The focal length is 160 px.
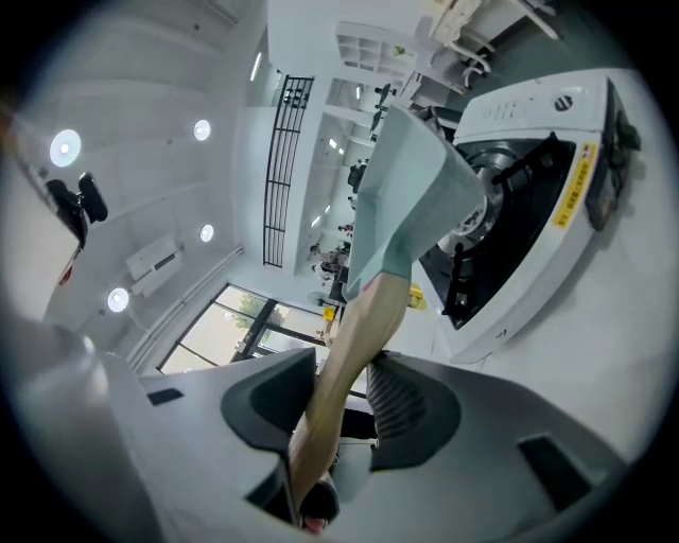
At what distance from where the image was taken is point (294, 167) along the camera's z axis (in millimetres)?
3837

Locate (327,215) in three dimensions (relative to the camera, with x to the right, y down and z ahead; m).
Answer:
(-0.512, -2.035, 6.014)

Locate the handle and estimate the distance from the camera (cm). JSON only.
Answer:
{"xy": [355, 345], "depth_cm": 7.6}

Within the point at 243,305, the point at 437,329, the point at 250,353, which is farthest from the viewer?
the point at 243,305

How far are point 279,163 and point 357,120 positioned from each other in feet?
7.687

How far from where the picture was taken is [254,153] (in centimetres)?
368.2

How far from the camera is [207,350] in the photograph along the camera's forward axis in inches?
124.08

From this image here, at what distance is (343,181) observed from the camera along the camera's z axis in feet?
17.187

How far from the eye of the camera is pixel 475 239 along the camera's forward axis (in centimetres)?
15.2

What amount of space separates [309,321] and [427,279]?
5009mm

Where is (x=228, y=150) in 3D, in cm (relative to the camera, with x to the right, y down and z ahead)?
(-321.9, -340.7, 341.6)

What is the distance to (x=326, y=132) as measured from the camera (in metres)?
3.549

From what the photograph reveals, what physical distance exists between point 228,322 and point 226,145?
5085 mm

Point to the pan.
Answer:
[408, 196]

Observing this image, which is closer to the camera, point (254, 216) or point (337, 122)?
point (337, 122)

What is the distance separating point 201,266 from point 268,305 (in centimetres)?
256.7

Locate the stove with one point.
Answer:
(536, 207)

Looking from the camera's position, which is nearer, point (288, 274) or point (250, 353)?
point (250, 353)

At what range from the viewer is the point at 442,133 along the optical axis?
996mm

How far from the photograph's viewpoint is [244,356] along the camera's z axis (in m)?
3.434
